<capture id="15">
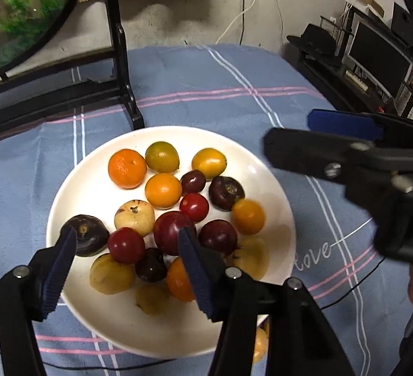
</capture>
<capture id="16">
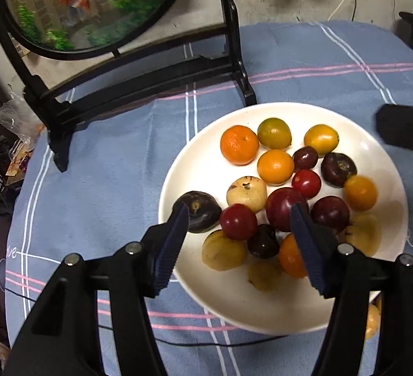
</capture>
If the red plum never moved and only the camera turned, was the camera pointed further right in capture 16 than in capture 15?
no

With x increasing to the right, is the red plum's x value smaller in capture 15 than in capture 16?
yes

